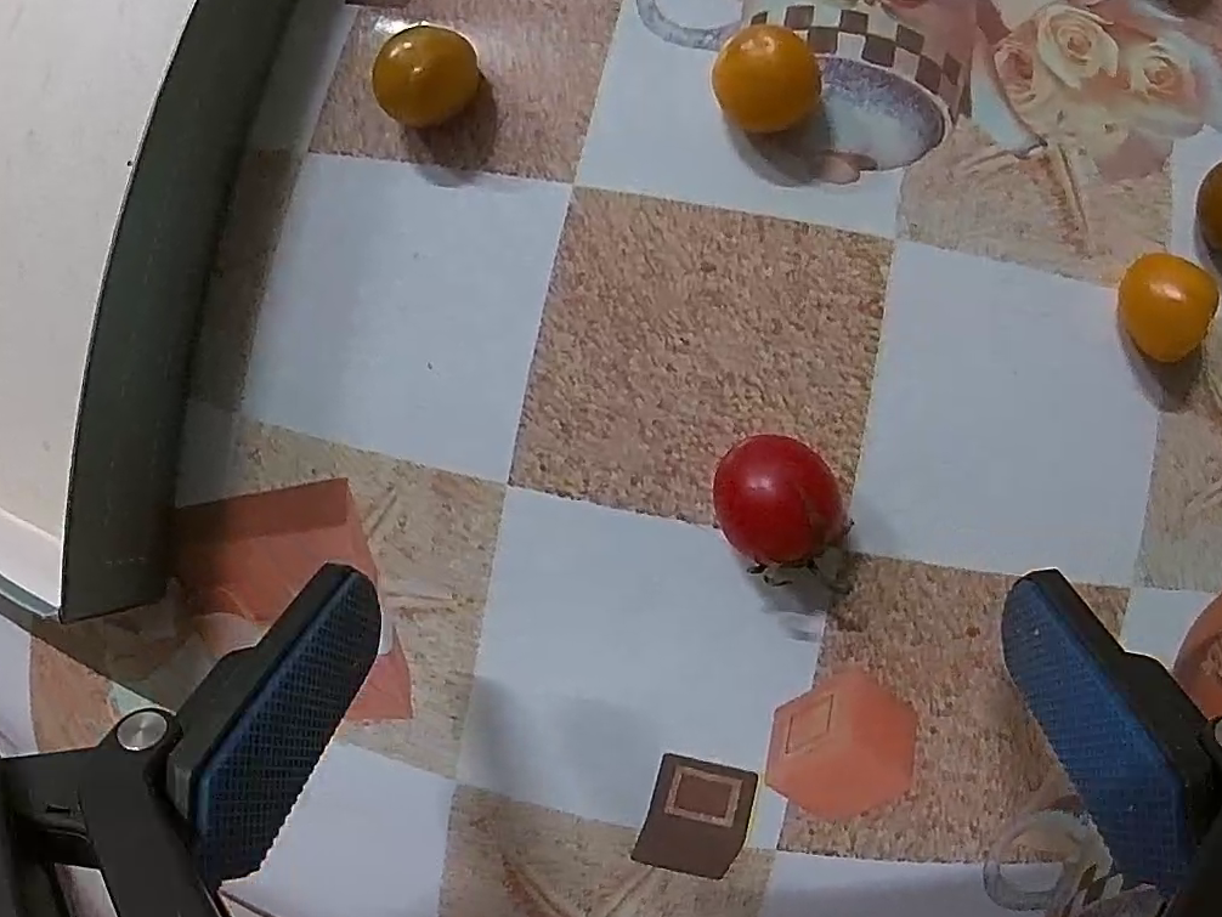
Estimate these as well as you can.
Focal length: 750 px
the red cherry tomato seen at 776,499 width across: 21 millimeters
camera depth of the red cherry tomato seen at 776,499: 122 millimeters
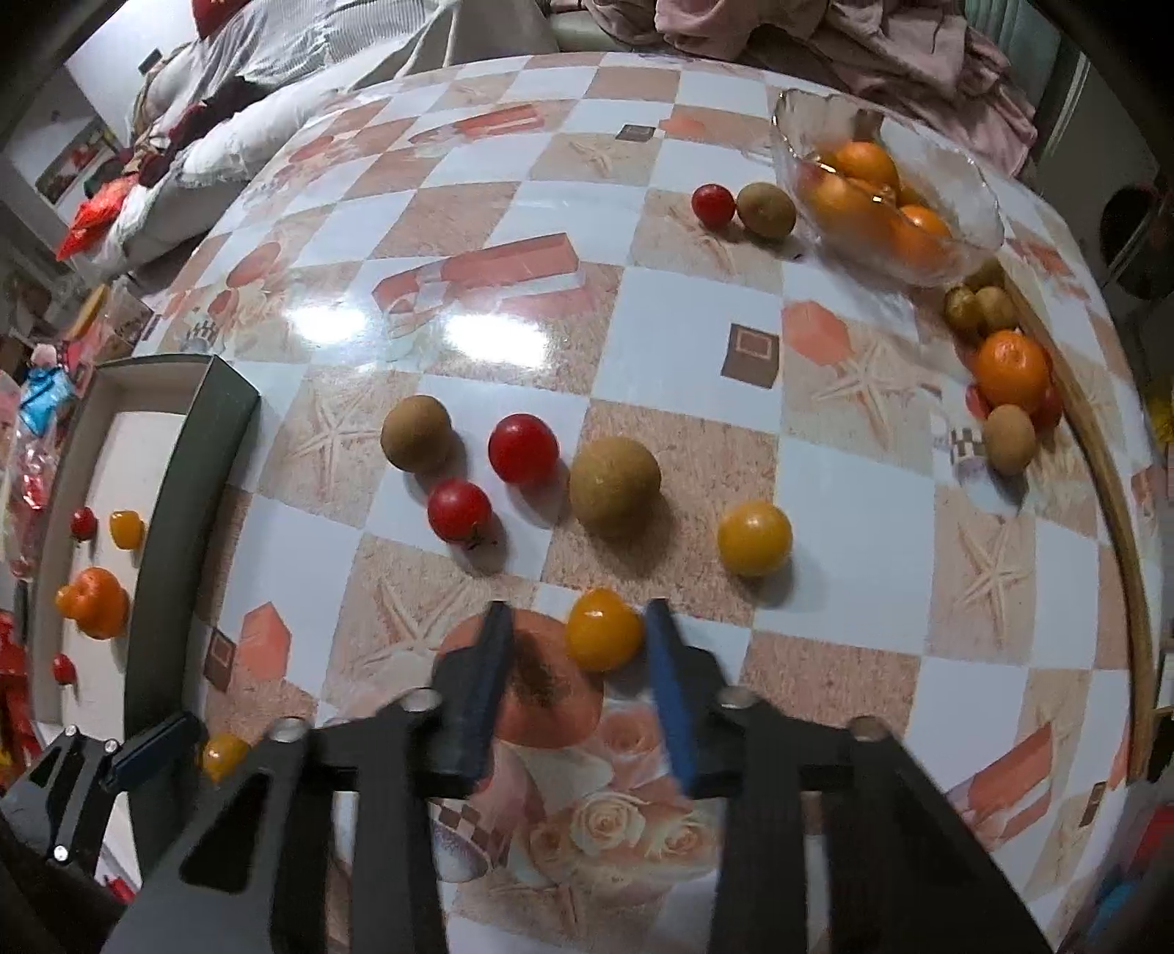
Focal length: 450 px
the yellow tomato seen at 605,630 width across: 21 millimeters
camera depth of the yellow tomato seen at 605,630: 111 millimeters
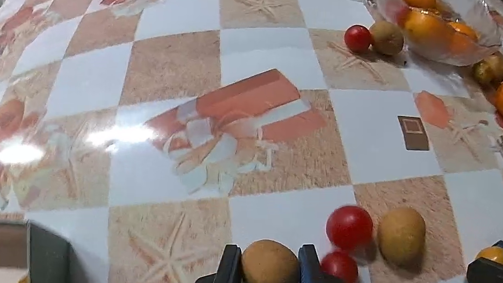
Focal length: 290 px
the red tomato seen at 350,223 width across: 22 millimeters
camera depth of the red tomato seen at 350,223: 121 millimeters
